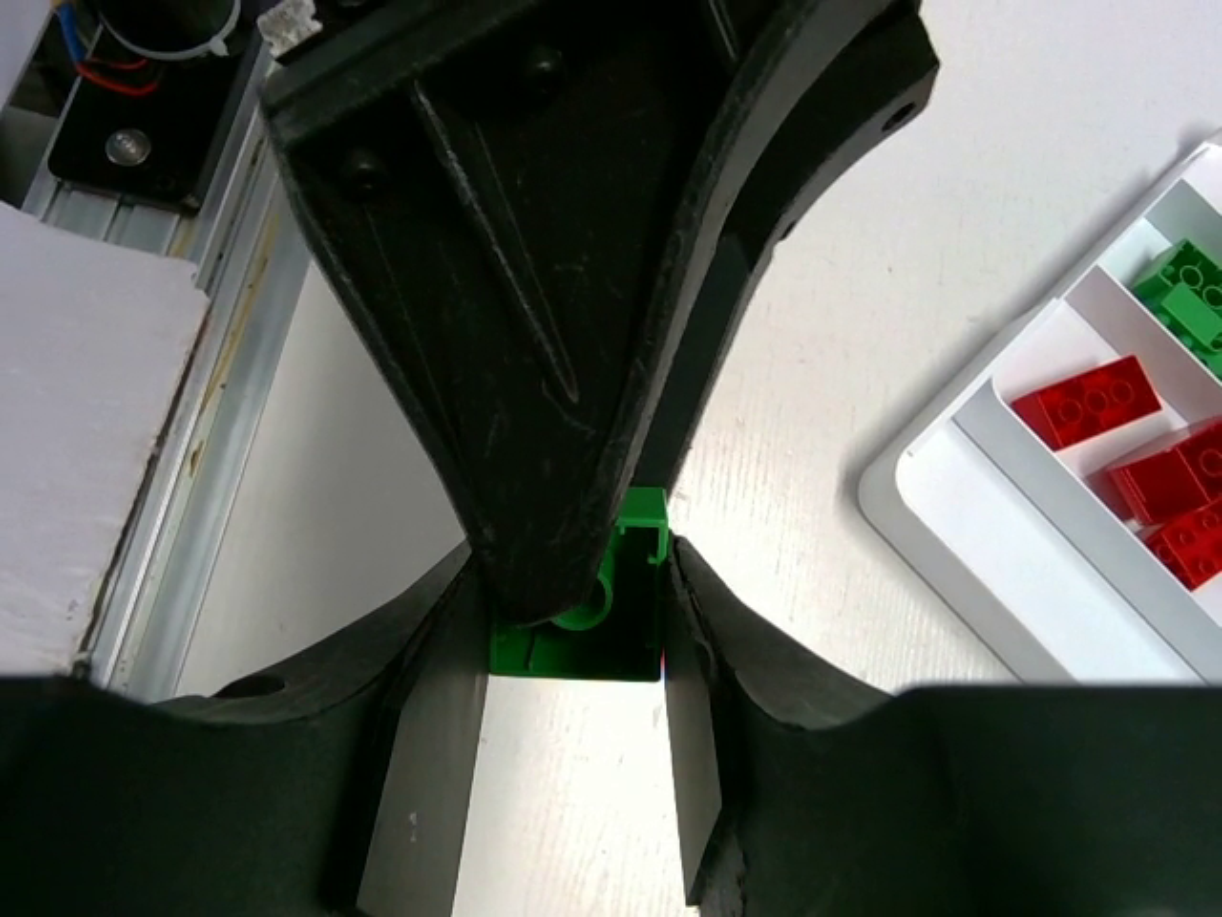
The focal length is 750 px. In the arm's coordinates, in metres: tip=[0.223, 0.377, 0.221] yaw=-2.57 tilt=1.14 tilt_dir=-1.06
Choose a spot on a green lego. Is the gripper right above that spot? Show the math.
Green lego: at (608, 639)
Where the gripper would land: (579, 552)
Error right in the picture ≈ 0.004 m
Error up in the picture ≈ -0.017 m
Picture right, in the arm's axes = (cos(yaw), sin(yaw)) = (cos(-2.57), sin(-2.57)) = (-0.841, -0.541)
Picture up, in the arm's axes = (-sin(yaw), cos(yaw)) = (0.541, -0.841)
Move = error right × picture right + error up × picture up = 0.004 × (-0.841, -0.541) + (-0.017) × (0.541, -0.841) = (-0.013, 0.012) m
Target = tip + move = (0.223, 0.377) + (-0.013, 0.012) = (0.210, 0.389) m
Distance to move = √((-0.013)² + 0.012²) = 0.018 m
Lined up (within 0.02 m)? 0.018 < 0.02, so yes
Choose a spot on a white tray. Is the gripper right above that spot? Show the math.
White tray: at (995, 516)
Where the gripper would land: (579, 552)
Error right in the picture ≈ 0.231 m
Error up in the picture ≈ 0.051 m
Picture right, in the arm's axes = (cos(yaw), sin(yaw)) = (cos(-2.57), sin(-2.57)) = (-0.841, -0.541)
Picture up, in the arm's axes = (-sin(yaw), cos(yaw)) = (0.541, -0.841)
Move = error right × picture right + error up × picture up = 0.231 × (-0.841, -0.541) + 0.051 × (0.541, -0.841) = (-0.167, -0.168) m
Target = tip + move = (0.223, 0.377) + (-0.167, -0.168) = (0.056, 0.209) m
Distance to move = √((-0.167)² + (-0.168)²) = 0.237 m
Lined up (within 0.02 m)? 0.237 ≥ 0.02, so no
